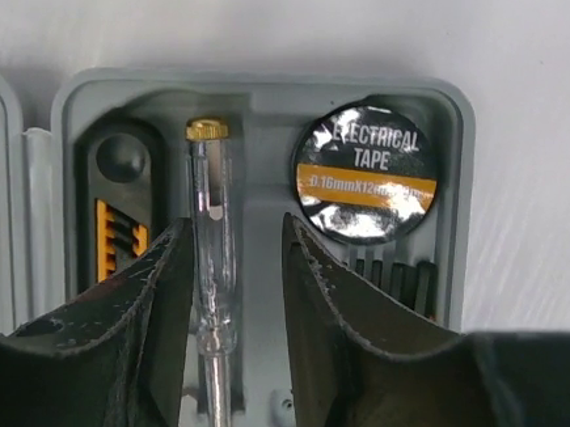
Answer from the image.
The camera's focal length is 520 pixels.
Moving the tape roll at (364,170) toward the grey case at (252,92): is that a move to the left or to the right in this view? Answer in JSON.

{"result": "left"}

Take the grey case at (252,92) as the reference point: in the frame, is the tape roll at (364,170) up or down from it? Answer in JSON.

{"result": "down"}

